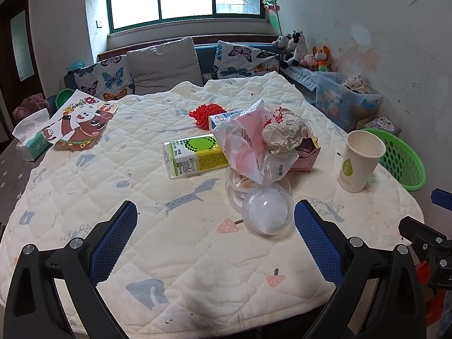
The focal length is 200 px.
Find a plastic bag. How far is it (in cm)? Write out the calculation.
Location: (238, 136)
Opposite edges: (236, 113), (277, 180)
Span in the image = √((277 - 236)² + (180 - 113)²) = 79 px
True span ≈ 10.3 cm
Distance from the camera = focal length · true span / span in the image = 200 · 10.3 / 79 = 26.1 cm
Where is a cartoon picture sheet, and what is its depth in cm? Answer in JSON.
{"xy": [74, 128], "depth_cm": 43.8}
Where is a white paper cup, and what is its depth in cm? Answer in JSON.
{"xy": [365, 149], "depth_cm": 24.9}
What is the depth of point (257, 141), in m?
0.240
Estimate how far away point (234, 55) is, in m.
1.545
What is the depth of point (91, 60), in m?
1.524
